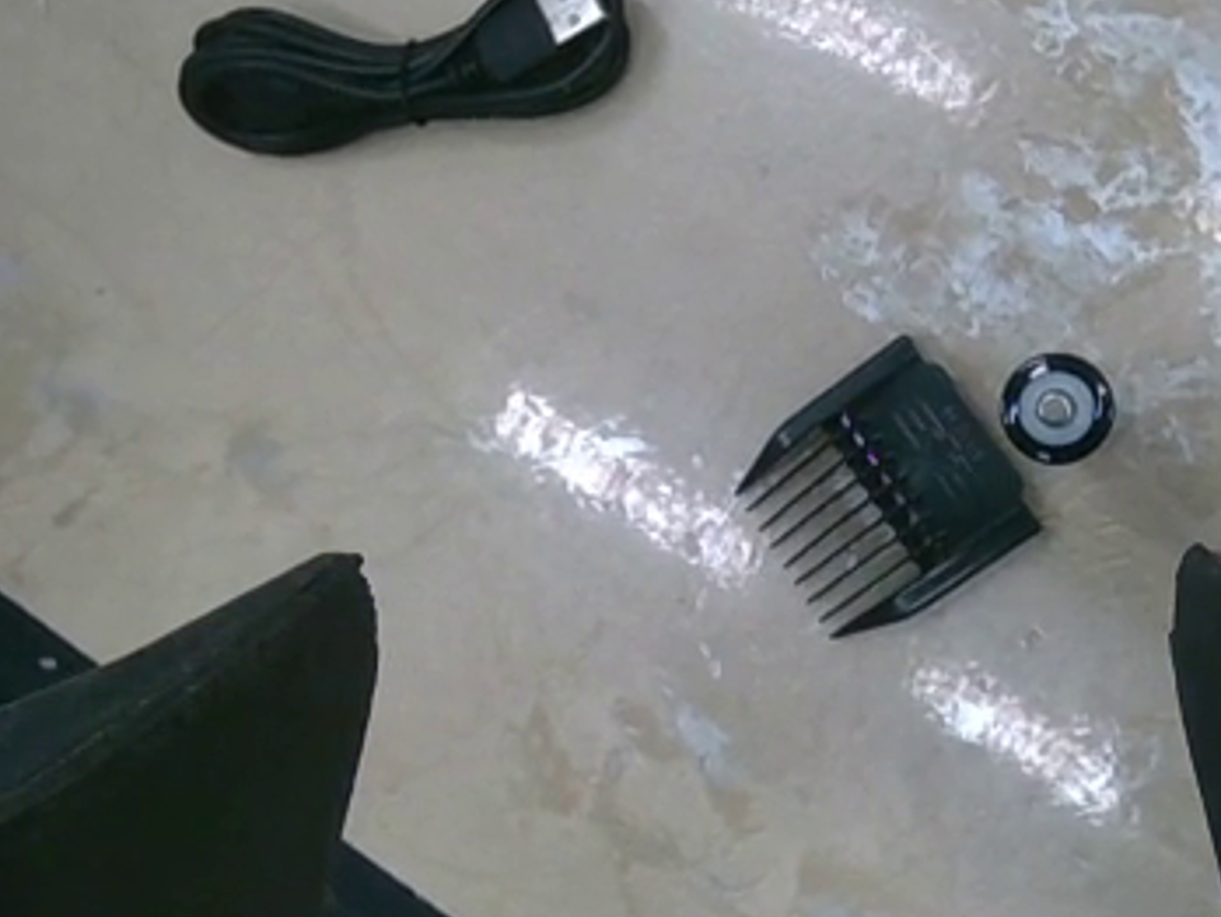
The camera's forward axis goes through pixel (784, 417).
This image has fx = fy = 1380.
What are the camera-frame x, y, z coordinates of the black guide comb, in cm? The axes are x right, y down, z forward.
(2.1, 1.5, 28.7)

